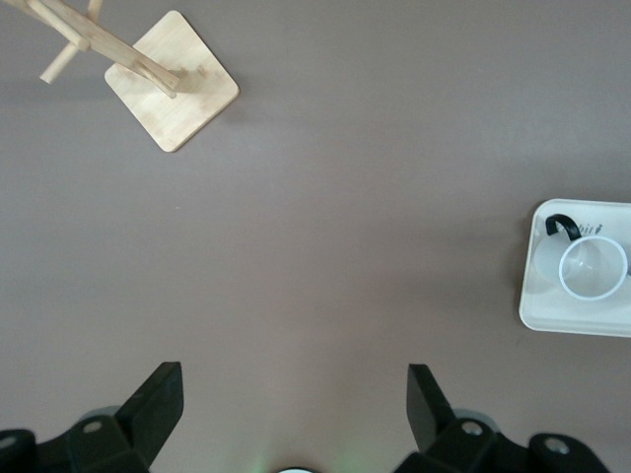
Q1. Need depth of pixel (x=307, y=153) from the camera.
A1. 0.62 m

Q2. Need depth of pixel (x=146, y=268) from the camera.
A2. 0.66 m

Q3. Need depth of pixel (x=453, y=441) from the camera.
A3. 0.10 m

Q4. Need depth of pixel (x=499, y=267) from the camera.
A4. 0.64 m

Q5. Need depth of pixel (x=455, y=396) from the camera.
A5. 0.67 m

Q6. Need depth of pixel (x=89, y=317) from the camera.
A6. 0.68 m

